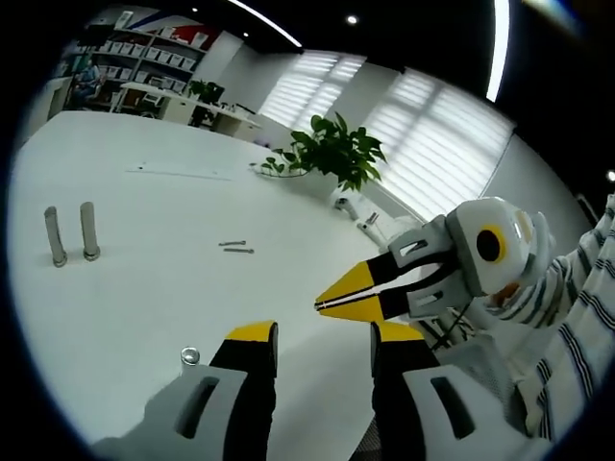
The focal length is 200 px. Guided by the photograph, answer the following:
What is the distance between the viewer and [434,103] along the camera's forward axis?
1896mm

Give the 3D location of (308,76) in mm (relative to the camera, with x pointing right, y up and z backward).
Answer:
(-226, 2905, -2899)

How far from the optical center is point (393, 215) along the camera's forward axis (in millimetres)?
2256

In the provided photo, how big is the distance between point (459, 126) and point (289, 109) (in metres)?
2.770

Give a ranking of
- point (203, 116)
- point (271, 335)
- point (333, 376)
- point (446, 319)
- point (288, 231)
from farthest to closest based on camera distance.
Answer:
point (203, 116) → point (446, 319) → point (288, 231) → point (333, 376) → point (271, 335)

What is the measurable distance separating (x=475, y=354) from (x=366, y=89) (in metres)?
3.156

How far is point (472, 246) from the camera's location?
12.1 cm

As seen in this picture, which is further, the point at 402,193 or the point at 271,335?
the point at 402,193

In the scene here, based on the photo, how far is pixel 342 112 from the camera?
8.372 feet

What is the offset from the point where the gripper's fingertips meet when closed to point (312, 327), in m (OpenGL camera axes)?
(-0.015, -0.070, -0.146)

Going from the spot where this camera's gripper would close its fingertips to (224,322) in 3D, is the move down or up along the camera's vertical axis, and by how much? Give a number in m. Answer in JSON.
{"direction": "down", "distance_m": 0.038}

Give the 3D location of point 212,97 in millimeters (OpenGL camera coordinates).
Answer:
(-1791, 2271, -2441)

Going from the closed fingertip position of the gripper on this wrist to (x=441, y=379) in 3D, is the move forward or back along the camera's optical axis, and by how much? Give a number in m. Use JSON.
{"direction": "back", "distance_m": 0.064}

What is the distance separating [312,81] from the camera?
2860 millimetres

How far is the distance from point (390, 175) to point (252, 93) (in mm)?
3683

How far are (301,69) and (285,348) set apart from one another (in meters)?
4.354

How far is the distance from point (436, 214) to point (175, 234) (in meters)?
2.396

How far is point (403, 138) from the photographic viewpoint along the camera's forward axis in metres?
2.178

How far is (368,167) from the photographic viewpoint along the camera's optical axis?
0.735 metres

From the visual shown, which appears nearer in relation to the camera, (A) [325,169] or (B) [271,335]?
(B) [271,335]

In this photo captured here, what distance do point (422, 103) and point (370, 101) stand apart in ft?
2.395

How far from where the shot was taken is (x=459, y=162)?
1.860 m

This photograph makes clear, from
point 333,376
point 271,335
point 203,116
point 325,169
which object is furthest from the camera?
point 203,116

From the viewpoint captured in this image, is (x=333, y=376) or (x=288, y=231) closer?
(x=333, y=376)

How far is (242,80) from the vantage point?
150.19 inches

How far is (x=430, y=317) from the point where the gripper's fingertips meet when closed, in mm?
88

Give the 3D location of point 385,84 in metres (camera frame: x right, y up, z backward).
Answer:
(0.909, 2.112, -2.193)
